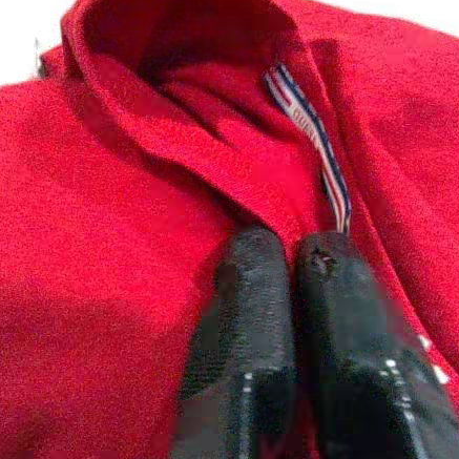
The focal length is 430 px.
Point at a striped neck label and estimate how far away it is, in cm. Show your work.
Pixel: (310, 132)
Edge pixels: (276, 65), (350, 220)
Size in pixels = sqrt((350 - 276)^2 + (220 - 65)^2) = 172 px
Actual size ≈ 4.9 cm
Distance from the camera = focal length * actual size / size in pixels = 430 * 4.9 / 172 = 12.2 cm
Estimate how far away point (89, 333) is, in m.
0.081
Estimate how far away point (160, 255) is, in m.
0.093
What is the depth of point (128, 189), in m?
0.102
